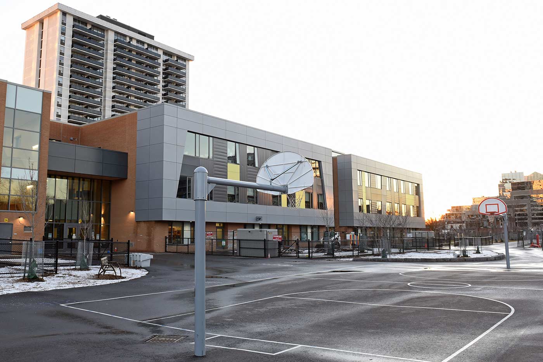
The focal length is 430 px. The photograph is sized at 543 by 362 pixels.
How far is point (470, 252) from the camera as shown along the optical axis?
39406 millimetres

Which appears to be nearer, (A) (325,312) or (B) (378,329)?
(B) (378,329)

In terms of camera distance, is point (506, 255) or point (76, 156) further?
point (76, 156)

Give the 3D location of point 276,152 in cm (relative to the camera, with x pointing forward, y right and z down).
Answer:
(5334, 65, -356)

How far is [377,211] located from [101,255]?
172 ft

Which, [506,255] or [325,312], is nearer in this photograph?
[325,312]

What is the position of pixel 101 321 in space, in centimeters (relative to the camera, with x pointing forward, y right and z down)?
(1019, -400, 331)

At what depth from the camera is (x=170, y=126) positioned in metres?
42.3

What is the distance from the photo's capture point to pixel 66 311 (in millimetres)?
11531

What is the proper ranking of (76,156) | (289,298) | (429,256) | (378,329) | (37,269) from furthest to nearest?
1. (76,156)
2. (429,256)
3. (37,269)
4. (289,298)
5. (378,329)

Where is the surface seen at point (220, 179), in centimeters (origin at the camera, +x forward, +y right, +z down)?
(785, -93, -3)

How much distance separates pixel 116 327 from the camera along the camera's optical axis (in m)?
9.48

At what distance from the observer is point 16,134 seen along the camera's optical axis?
35.1m

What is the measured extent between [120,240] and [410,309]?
38.6 m

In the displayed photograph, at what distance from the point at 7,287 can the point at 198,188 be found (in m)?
12.5

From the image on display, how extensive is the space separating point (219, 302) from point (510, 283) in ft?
34.6

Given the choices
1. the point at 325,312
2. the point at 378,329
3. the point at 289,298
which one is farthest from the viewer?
the point at 289,298

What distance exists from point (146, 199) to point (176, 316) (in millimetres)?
32885

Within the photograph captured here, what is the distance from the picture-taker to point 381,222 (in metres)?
52.6

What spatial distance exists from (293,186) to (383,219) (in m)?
45.0

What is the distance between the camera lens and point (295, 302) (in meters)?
12.6

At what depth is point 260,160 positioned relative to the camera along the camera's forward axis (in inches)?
2066

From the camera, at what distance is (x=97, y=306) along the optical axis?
12.4 meters
